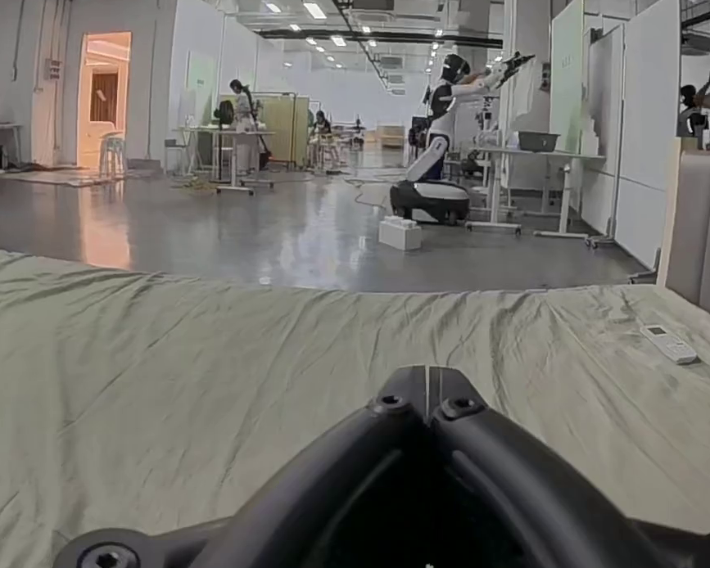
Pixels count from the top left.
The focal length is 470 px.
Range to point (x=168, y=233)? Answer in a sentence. In camera coordinates, point (x=168, y=233) has a depth of 365 cm.
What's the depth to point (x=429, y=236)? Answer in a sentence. From the viewpoint of this photo, point (x=429, y=236) is 372 cm away.
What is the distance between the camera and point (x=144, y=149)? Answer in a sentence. The camera depth at point (x=144, y=149) is 671 cm.
